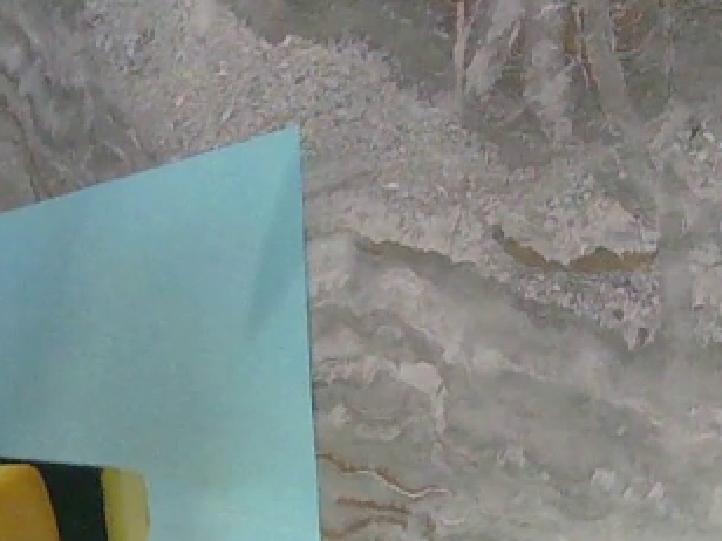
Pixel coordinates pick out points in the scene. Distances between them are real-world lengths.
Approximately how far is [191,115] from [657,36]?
150 millimetres

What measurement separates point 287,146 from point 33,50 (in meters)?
0.140

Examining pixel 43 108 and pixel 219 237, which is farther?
pixel 43 108

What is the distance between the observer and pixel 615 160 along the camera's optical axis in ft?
0.618

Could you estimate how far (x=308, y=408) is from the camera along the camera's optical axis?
245mm

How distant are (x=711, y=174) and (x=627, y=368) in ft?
0.142

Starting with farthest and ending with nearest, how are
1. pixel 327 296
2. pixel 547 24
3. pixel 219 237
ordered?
pixel 219 237, pixel 327 296, pixel 547 24

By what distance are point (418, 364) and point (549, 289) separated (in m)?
0.040

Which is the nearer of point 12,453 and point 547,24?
point 547,24

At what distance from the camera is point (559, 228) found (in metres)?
0.197

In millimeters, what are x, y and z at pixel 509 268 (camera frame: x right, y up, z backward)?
(34, 1, -205)

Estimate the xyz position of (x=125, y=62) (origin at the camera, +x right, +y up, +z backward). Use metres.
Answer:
(-0.076, 0.068, -0.305)

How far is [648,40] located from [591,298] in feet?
0.184

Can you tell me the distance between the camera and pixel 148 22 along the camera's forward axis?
29.9 centimetres

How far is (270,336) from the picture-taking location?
255 millimetres

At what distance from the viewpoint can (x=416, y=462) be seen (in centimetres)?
22.1

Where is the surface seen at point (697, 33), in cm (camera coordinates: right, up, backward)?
(6.9, 4.8, -17.6)

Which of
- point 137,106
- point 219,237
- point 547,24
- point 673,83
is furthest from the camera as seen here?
point 137,106

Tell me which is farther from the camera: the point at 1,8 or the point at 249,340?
the point at 1,8

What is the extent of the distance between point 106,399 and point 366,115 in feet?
0.424

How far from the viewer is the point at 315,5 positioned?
0.249 metres

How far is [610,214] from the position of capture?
0.189 m

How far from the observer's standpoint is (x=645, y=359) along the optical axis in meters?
0.183
